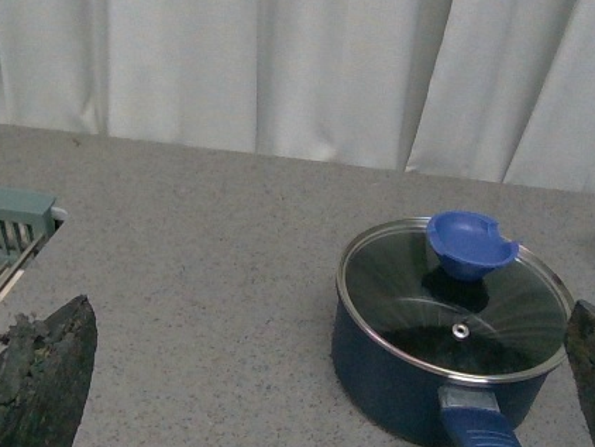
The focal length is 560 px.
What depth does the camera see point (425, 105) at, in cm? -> 67.4 cm
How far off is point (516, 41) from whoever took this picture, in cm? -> 63.5 cm
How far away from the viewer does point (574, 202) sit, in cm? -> 70.4 cm
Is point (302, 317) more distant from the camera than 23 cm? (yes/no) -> yes
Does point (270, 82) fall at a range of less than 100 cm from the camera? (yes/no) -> yes
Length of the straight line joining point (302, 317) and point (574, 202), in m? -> 0.411 m
